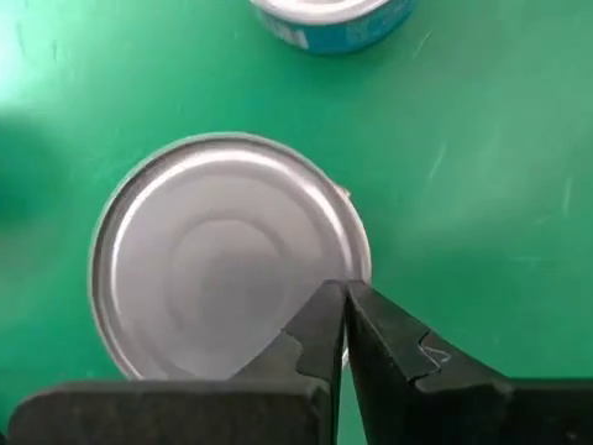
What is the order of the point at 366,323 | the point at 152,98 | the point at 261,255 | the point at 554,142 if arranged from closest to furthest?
the point at 366,323
the point at 261,255
the point at 554,142
the point at 152,98

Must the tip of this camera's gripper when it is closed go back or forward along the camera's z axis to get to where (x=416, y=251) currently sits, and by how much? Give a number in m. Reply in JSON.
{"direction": "forward", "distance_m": 0.070}

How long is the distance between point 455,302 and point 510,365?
37mm

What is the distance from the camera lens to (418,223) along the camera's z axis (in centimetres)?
17.9

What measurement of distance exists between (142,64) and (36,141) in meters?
0.071

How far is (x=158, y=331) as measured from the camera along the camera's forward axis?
12.0 cm

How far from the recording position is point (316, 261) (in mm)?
117

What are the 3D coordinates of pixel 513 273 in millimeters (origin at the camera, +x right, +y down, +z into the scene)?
(95, 22, 172)

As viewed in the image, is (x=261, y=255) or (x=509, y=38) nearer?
(x=261, y=255)

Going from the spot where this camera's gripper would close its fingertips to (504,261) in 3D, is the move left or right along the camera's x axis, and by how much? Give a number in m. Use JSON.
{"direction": "right", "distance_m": 0.078}

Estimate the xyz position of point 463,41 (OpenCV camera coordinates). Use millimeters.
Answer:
(74, -79, 173)

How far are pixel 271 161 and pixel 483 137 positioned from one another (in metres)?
0.106

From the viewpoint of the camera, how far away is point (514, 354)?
17.2 cm

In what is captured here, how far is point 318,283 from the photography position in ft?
0.383

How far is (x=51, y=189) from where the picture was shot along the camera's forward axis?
0.212m

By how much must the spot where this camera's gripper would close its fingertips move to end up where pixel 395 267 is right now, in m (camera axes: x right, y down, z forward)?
(0.032, 0.000, 0.072)

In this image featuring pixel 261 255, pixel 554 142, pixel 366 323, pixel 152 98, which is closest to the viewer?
pixel 366 323

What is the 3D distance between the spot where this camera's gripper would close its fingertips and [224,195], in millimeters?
46

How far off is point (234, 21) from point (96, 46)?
0.073 meters

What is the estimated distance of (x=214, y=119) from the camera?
0.195 meters

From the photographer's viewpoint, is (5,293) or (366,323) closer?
(366,323)

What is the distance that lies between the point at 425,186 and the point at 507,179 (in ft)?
0.114

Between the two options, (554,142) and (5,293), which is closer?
(554,142)

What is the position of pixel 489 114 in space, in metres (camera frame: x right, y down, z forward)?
(0.085, -0.047, 0.172)

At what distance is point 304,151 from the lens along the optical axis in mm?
187

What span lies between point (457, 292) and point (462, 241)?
0.023m

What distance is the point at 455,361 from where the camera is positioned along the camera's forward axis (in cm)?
6.2
